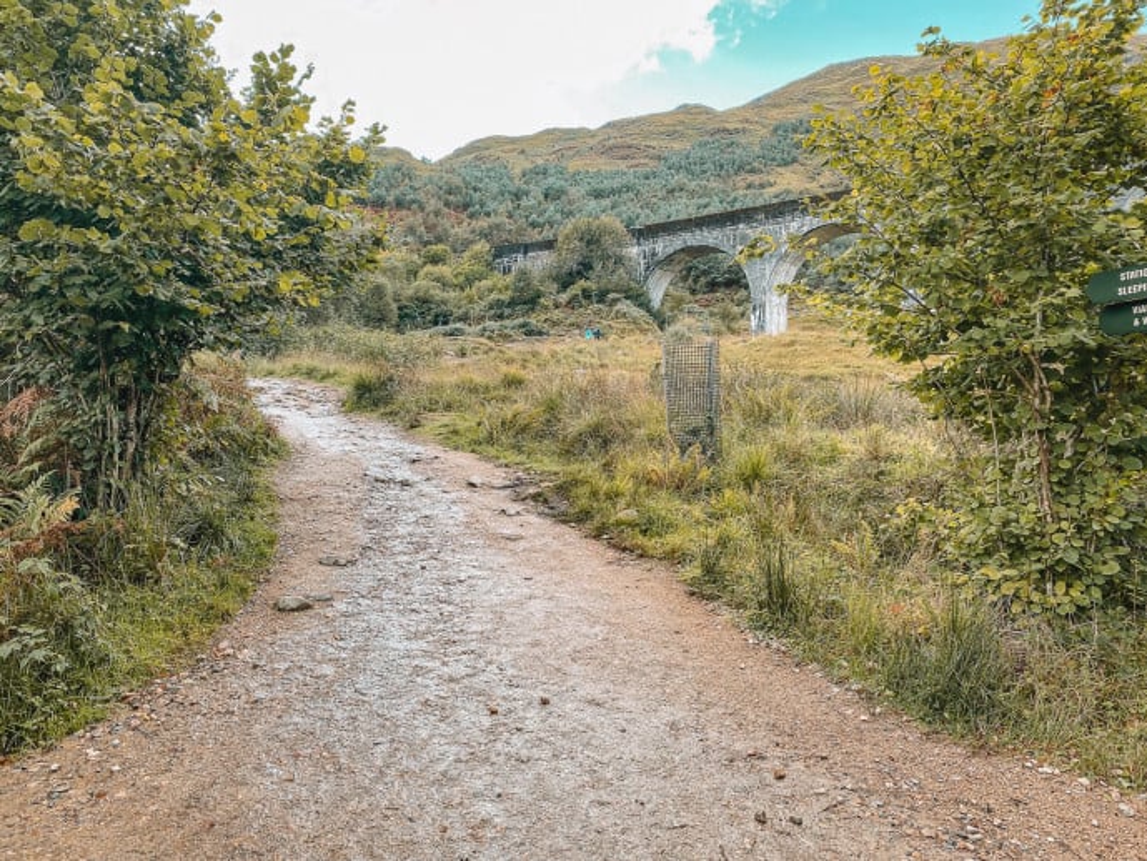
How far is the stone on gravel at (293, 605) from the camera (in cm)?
466.0
